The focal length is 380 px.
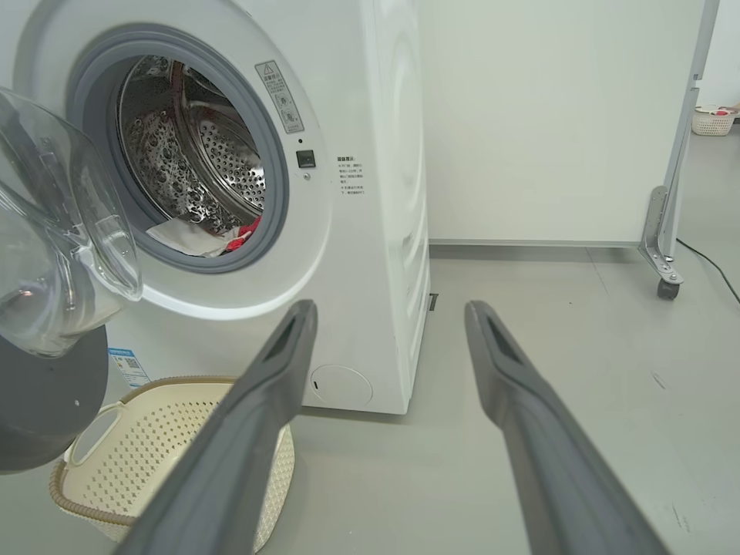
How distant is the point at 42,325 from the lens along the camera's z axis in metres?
0.29

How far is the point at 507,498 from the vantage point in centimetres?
48.0

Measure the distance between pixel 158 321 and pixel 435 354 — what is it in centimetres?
52.8

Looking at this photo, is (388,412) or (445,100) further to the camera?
(445,100)

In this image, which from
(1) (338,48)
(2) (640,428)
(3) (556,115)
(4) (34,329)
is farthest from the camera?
(3) (556,115)

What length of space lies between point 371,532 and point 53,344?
1.412ft

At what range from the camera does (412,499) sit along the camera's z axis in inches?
20.25

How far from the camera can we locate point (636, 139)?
81.2 centimetres

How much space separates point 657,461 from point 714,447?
78 mm

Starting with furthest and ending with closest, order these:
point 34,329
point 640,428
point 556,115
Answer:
point 556,115 > point 640,428 > point 34,329

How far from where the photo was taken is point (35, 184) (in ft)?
1.04

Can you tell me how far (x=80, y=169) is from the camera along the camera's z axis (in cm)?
38.1

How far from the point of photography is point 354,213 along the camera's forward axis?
45.1 cm

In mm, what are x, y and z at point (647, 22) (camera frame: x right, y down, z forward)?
(513, -471, 702)

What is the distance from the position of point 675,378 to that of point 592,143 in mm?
521

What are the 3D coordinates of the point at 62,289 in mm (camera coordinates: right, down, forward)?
(-250, 10, 308)

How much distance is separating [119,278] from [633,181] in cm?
100.3

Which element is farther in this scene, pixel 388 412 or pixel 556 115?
pixel 556 115

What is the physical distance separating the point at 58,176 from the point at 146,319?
34.7cm

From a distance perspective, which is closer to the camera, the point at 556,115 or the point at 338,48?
the point at 338,48

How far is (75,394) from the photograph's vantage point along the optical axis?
0.32 m

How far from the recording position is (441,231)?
1027 millimetres

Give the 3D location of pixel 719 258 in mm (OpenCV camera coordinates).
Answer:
(821, -46, 858)
